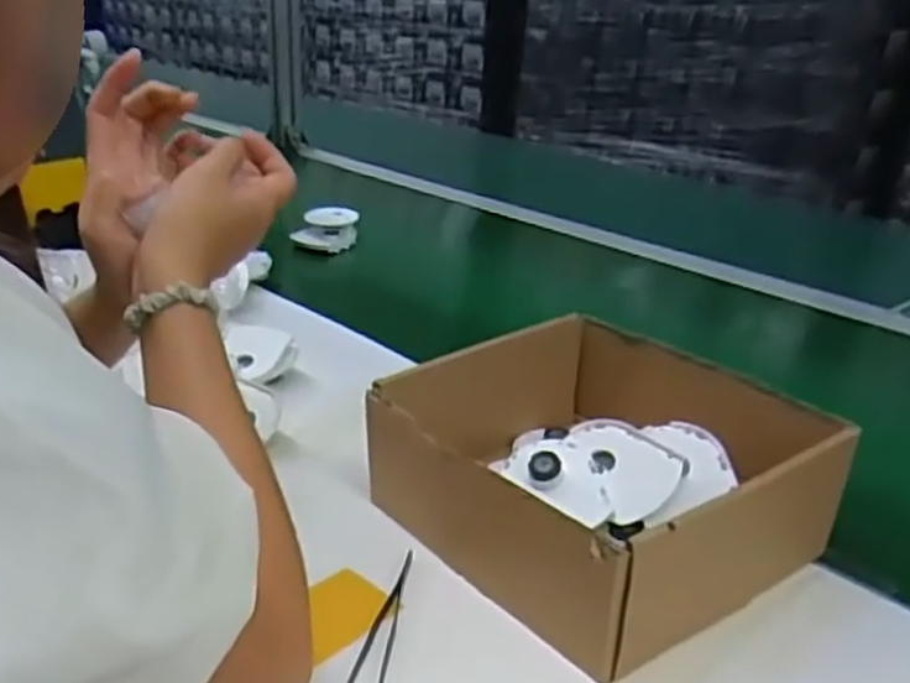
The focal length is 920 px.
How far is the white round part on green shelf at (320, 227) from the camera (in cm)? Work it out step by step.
Edge pixels: (289, 234), (357, 234)
True size ≈ 8.0 cm
Size in pixels = 357 − 289 = 68 px
Depth = focal length × true size / size in pixels = 920 × 8.0 / 68 = 108.2 cm
